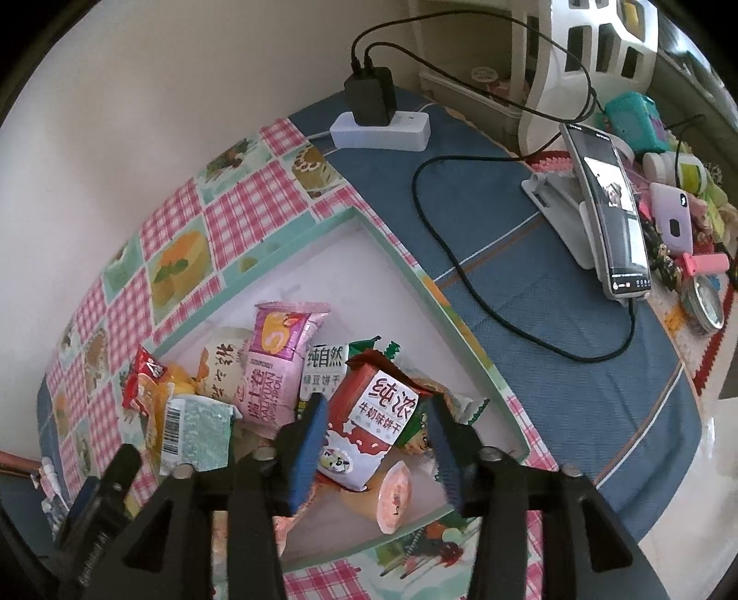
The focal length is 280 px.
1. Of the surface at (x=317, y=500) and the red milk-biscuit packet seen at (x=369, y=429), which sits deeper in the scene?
The surface at (x=317, y=500)
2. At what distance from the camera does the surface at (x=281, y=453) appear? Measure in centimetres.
7.5 cm
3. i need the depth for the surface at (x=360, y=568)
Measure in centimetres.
15.8 cm
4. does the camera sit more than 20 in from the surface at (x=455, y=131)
Nope
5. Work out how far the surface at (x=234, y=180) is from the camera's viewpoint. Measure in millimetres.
317 mm
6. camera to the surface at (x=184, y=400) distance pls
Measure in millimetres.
158 mm
